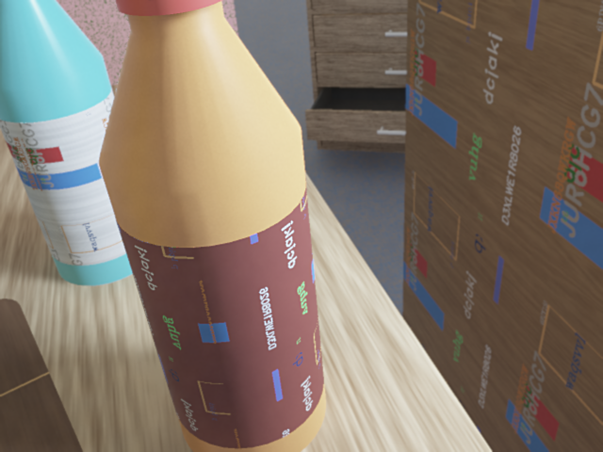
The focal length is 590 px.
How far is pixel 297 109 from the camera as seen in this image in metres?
2.345

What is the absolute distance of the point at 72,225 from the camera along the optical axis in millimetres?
313

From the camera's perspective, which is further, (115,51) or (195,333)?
(115,51)

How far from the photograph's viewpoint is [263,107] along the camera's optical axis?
16.7 cm

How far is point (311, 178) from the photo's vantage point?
1.880 m

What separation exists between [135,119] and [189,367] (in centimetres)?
8.8

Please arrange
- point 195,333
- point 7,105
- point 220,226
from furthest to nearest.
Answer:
point 7,105
point 195,333
point 220,226

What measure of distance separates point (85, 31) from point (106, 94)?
328 millimetres

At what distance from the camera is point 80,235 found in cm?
31.7

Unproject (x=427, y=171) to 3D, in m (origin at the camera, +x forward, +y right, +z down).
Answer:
(0.739, 0.158, -0.068)

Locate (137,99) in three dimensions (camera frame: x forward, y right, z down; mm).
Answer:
(159, -44, -34)

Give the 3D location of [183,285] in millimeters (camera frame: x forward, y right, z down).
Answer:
(178, -36, 18)

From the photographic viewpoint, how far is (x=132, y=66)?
160 millimetres

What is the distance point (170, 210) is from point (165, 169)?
12 mm

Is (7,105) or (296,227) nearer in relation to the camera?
(296,227)

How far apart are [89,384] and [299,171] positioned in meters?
0.163

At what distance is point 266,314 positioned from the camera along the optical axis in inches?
7.47

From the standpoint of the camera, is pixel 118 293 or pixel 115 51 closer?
pixel 118 293

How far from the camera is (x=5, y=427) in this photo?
25.8 centimetres

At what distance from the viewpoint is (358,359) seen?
0.898ft

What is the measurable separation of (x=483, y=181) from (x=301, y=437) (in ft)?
1.456

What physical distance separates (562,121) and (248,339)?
14.94 inches

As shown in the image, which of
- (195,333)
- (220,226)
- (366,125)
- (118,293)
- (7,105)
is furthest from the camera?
(366,125)
